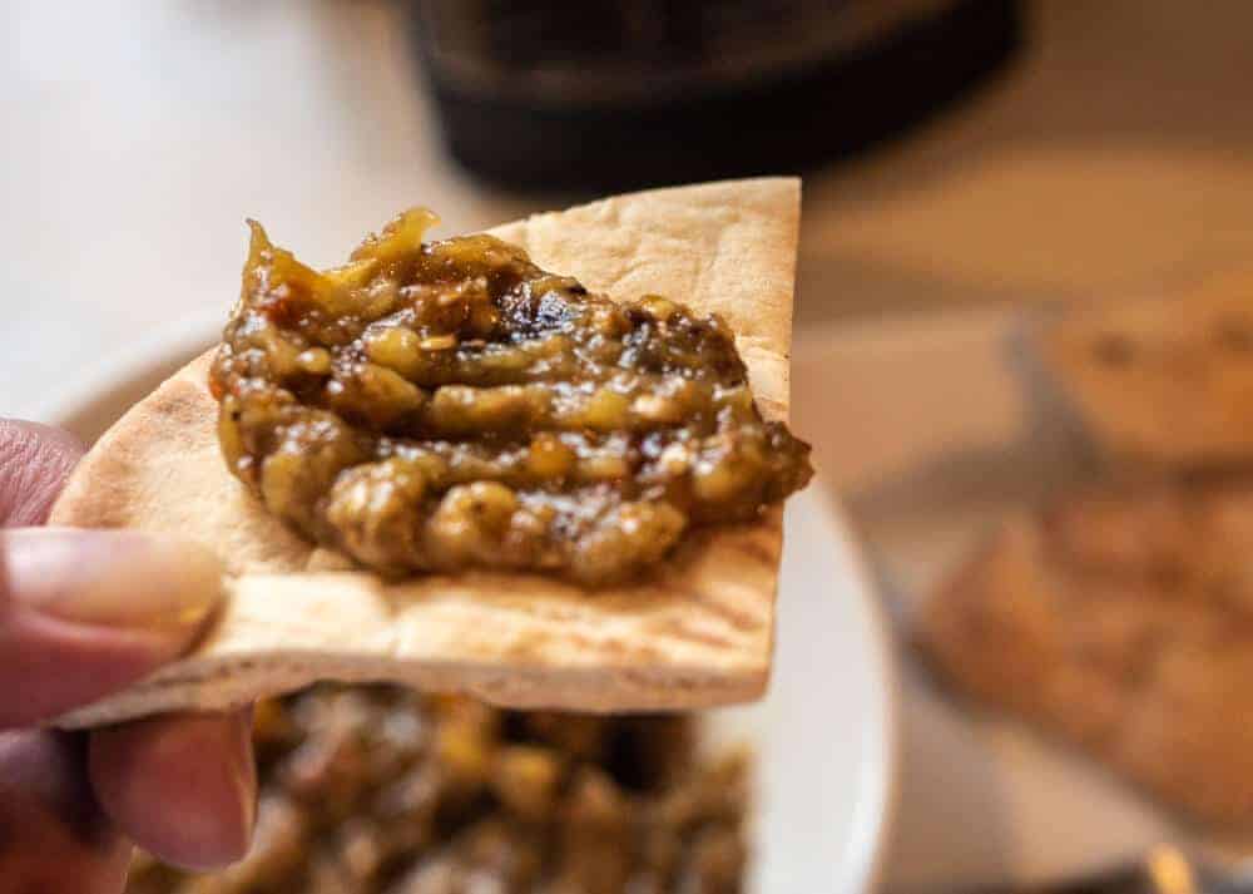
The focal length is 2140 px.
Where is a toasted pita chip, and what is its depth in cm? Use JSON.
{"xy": [483, 610], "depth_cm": 19.7}
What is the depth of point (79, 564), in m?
0.206
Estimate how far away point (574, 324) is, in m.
0.208
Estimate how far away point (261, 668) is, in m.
0.201
